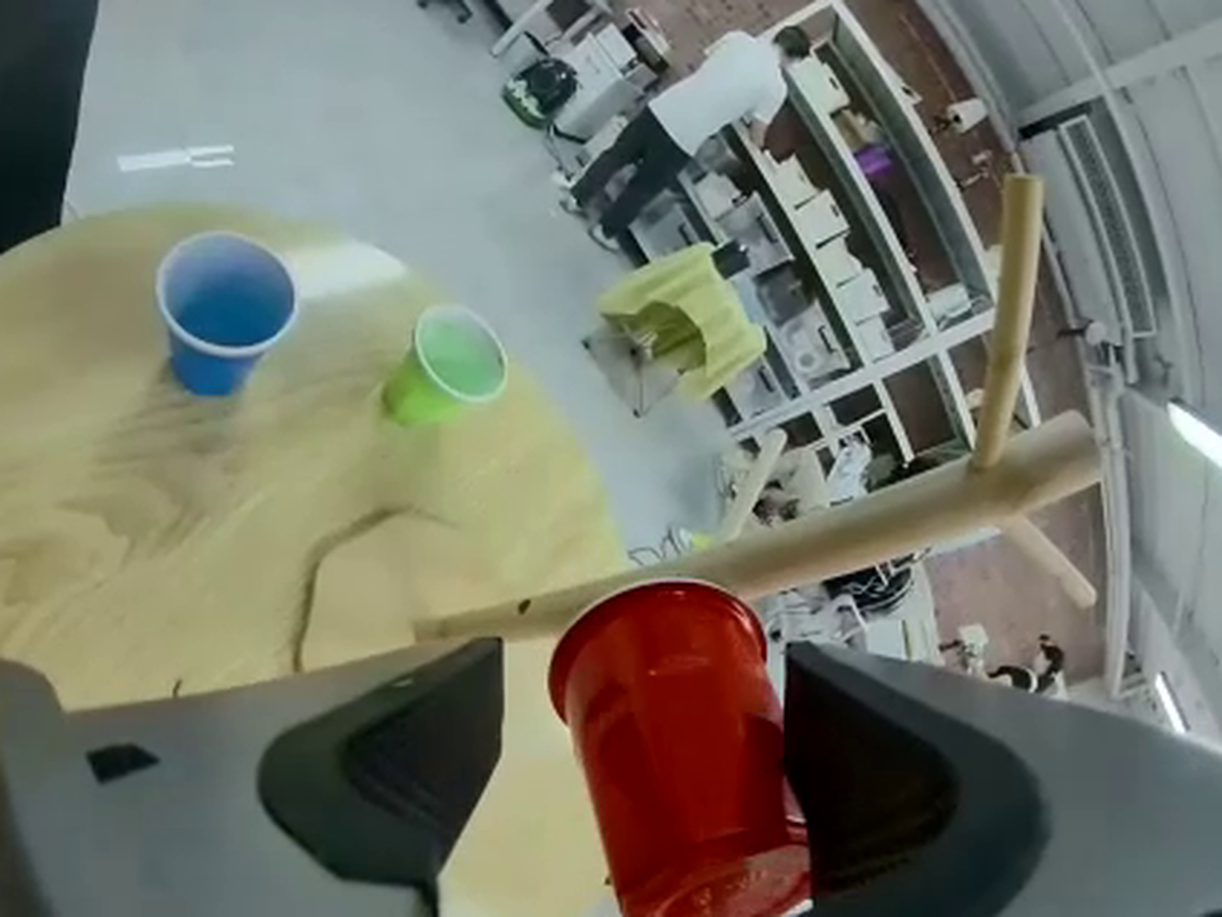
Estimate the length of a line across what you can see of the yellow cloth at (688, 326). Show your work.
Actual size ≈ 55.8 cm
Edge pixels: (646, 268), (727, 381)
Size in pixels = √((727 − 646)² + (381 − 268)²) = 139 px
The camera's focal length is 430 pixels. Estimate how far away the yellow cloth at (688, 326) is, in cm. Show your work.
Distance = focal length × actual size / size in pixels = 430 × 55.8 / 139 = 172.6 cm
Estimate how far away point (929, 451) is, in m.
3.142
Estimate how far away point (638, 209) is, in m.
2.352
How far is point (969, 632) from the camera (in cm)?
258.5
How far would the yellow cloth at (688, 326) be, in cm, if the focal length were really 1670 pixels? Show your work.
Distance = focal length × actual size / size in pixels = 1670 × 55.8 / 139 = 670.4 cm
